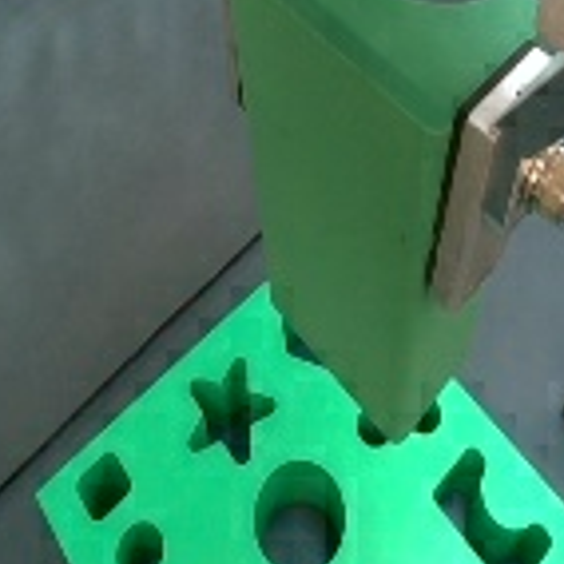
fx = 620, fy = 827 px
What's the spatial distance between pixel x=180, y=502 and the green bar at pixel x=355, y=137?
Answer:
Estimated: 27.9 centimetres.
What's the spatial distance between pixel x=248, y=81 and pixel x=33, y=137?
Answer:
Estimated: 29.5 centimetres.
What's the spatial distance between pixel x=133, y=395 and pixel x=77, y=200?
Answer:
Estimated: 11.1 centimetres.
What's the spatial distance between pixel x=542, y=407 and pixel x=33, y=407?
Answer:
Estimated: 35.6 centimetres.
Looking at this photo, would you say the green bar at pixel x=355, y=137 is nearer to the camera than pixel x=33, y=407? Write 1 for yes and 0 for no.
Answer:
1
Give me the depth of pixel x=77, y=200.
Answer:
Approximately 43.1 centimetres.
